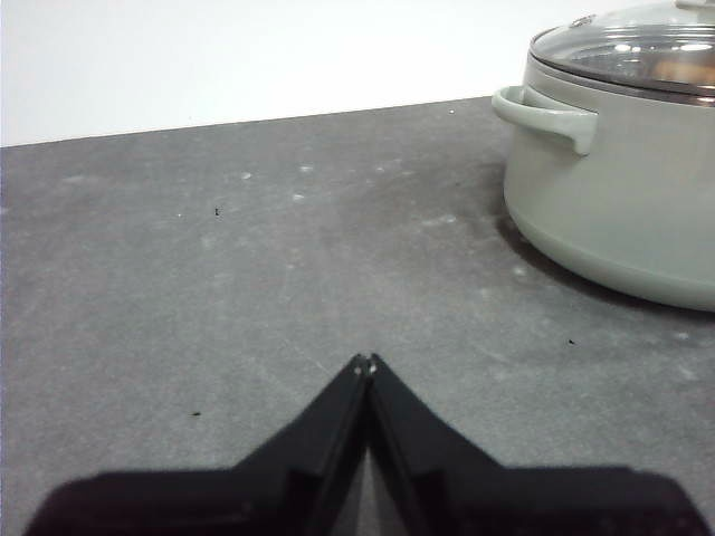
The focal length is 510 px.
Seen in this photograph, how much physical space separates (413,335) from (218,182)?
0.312 m

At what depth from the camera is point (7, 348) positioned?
0.321 metres

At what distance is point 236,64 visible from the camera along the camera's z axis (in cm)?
67.2

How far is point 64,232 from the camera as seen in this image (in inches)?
17.63

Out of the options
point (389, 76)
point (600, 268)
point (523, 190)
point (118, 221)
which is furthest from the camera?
point (389, 76)

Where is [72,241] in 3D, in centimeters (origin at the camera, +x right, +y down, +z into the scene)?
(-24.9, -2.3, 43.3)

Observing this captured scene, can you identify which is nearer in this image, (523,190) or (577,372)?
(577,372)

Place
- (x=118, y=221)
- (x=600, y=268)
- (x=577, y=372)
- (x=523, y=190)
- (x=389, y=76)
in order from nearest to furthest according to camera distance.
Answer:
(x=577, y=372), (x=600, y=268), (x=523, y=190), (x=118, y=221), (x=389, y=76)

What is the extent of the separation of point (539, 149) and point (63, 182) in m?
0.489

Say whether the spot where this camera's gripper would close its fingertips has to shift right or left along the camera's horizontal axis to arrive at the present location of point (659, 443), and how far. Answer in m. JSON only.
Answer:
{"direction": "right", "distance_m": 0.141}

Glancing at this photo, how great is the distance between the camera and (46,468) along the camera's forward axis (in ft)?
0.812

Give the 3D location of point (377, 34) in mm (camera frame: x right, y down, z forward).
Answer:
(15, -320, 694)

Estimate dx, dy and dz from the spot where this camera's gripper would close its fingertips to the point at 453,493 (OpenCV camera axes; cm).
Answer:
(0.9, -0.3, -7.8)

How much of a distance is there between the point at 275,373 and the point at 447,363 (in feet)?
0.328

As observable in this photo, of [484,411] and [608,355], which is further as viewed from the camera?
[608,355]

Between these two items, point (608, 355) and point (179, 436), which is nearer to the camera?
point (179, 436)

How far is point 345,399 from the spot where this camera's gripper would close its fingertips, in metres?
0.030

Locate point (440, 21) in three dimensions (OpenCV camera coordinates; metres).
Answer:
(0.104, -0.342, 0.705)

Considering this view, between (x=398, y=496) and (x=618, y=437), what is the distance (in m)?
0.206

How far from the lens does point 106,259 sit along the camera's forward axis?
0.408 metres

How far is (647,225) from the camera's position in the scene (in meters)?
0.285

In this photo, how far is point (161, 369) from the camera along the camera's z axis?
0.988 ft

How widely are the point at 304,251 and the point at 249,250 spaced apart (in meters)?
0.045

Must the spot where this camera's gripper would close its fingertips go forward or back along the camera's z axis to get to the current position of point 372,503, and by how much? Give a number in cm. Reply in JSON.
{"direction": "forward", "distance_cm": 9.2}

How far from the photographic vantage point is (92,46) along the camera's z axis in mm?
623

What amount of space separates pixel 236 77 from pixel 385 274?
44.4 centimetres

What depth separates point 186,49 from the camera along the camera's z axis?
0.650m
